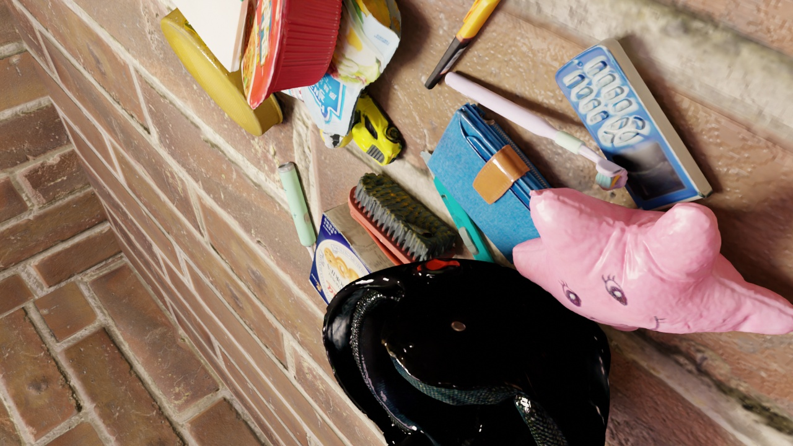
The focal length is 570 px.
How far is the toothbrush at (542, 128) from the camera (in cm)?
44.5
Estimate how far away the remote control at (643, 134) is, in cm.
38.5
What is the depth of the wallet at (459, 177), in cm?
51.4
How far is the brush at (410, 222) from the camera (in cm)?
65.5
